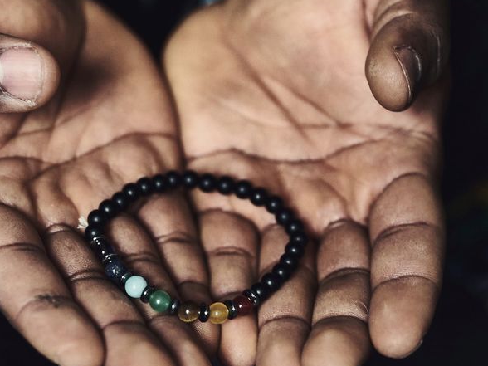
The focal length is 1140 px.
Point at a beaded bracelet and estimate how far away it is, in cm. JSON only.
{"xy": [163, 295], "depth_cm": 32.8}
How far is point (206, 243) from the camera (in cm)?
36.4
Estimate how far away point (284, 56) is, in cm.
40.2
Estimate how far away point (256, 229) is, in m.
0.377
